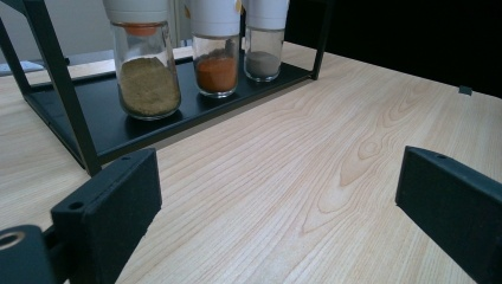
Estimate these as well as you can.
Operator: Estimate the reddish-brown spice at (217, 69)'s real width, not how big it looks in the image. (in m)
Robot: 0.05 m
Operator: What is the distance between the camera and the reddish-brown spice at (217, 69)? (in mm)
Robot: 341 mm
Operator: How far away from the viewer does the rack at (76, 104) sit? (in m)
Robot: 0.19 m
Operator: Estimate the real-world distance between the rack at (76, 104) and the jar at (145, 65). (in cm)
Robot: 9 cm
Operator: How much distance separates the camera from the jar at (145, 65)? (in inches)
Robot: 10 in
